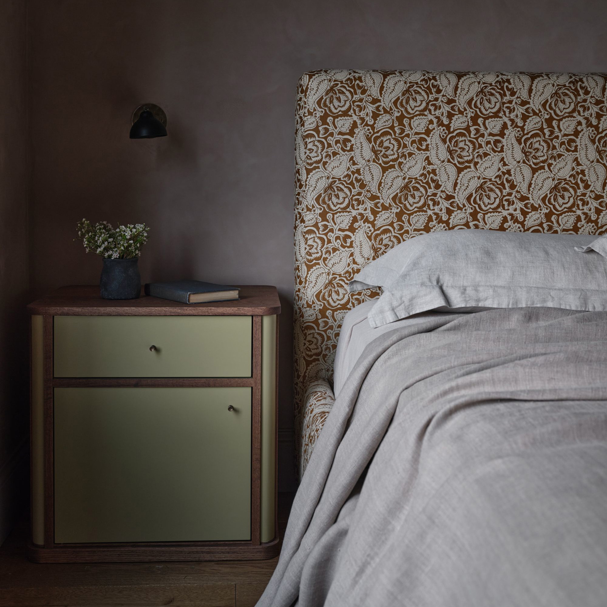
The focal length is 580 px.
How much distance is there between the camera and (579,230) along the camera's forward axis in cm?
195

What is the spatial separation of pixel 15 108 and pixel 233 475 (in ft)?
4.31

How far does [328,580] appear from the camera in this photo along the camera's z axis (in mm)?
1057

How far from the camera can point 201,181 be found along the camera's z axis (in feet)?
6.61

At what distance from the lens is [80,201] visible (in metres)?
1.98

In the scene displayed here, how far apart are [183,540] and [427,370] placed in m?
1.02

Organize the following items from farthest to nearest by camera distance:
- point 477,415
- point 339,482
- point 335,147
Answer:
point 335,147 → point 339,482 → point 477,415

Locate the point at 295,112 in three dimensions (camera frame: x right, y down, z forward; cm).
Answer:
(-3, -64, 195)

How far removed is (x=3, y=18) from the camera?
1.71 m

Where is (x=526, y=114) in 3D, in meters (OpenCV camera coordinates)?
(0.73, -0.62, 1.90)

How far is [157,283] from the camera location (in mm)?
1743

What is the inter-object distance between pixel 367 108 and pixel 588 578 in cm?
162

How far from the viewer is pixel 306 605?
1.06 m

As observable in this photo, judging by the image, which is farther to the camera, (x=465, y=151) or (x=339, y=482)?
(x=465, y=151)

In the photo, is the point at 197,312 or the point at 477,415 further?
the point at 197,312

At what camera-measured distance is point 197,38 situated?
6.44 feet

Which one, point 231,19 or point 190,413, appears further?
point 231,19

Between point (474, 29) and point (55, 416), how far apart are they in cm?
185

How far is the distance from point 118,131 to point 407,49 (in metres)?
1.03

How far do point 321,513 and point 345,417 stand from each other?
19 cm

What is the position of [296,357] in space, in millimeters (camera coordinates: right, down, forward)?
(-25, 182, 1965)

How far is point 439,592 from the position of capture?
2.22ft

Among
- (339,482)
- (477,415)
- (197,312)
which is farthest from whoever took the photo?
(197,312)
